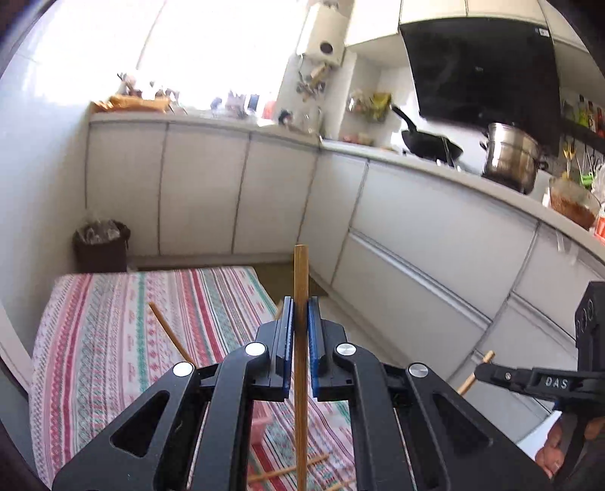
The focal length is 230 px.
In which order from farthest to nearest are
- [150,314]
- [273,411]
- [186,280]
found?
[186,280]
[150,314]
[273,411]

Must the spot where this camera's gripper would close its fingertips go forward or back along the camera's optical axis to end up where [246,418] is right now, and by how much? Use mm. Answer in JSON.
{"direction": "back", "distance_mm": 79}

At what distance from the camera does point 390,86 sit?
4.392 feet

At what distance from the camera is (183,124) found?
2.666 feet

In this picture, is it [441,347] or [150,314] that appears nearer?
[150,314]

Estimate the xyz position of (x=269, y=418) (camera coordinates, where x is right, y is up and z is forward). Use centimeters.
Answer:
(-3.7, -18.9, 20.7)

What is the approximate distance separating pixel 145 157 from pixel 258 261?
2.759 ft

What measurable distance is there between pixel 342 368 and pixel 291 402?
32.5cm

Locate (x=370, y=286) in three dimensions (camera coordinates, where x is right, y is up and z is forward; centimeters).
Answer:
(28.1, -16.1, 93.9)

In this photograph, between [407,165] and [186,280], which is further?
[407,165]

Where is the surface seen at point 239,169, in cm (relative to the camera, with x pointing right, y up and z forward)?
(-30.3, 37.7, 104.4)

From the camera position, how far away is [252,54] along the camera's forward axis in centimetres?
126.8

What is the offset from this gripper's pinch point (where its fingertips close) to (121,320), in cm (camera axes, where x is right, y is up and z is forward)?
(-36.8, -11.4, 22.1)

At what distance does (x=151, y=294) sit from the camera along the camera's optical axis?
1.495 ft

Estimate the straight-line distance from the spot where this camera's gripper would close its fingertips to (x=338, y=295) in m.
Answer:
1.052

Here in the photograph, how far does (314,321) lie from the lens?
10.0 cm

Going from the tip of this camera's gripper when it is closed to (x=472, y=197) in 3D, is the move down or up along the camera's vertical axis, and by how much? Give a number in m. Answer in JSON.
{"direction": "up", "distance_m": 0.187}

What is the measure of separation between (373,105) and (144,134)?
1455mm

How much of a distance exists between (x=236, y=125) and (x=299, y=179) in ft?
1.492

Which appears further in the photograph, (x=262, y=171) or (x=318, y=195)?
(x=318, y=195)

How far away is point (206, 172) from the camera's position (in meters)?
0.970

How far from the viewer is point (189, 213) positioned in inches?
39.82

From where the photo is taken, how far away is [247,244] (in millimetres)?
1256

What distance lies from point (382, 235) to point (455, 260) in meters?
0.320

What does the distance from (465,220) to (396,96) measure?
4.077ft

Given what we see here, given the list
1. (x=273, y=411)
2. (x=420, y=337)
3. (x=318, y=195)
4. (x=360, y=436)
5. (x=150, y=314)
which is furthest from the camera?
(x=318, y=195)

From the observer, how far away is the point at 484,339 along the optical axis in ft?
1.674
